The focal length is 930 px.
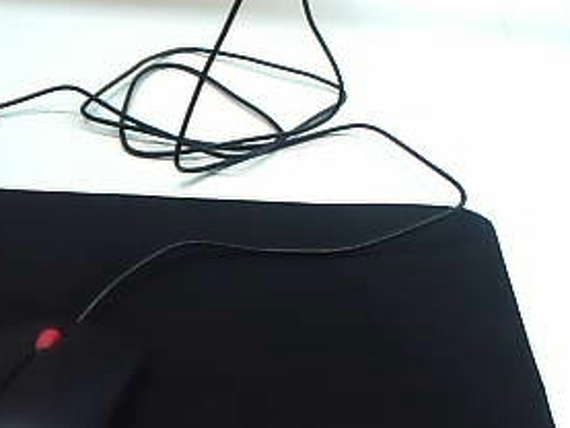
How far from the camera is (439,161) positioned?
0.477 meters

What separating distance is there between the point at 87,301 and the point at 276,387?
8.3cm

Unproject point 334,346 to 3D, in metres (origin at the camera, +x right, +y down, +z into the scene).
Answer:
(0.018, 0.049, 0.345)

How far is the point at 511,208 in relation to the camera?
0.441m

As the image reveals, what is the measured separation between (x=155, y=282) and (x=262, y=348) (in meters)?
0.056

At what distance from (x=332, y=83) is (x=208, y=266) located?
0.202 m

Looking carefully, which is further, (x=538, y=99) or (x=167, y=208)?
(x=538, y=99)

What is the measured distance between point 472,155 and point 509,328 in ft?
0.478

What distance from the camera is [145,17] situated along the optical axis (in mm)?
620

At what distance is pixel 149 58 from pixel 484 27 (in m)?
0.238

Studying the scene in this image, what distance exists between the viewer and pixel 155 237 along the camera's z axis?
15.72 inches

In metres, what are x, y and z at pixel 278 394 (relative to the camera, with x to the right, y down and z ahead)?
(-0.002, 0.061, 0.324)

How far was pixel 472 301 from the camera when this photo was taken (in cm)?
37.2

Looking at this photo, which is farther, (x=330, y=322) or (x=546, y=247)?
(x=546, y=247)

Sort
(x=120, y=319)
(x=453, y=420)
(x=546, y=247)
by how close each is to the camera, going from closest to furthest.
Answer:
(x=453, y=420), (x=120, y=319), (x=546, y=247)

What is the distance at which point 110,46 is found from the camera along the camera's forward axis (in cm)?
57.7

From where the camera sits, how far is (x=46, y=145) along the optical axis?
472 mm

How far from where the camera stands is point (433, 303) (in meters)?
0.369

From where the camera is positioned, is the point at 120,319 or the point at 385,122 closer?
the point at 120,319

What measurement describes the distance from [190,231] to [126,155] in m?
0.081

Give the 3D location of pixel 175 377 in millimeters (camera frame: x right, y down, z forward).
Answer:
(-37, 56, 329)

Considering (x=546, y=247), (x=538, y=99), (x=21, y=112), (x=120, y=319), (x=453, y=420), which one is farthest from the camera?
(x=538, y=99)

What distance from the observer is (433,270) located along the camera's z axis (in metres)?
0.388
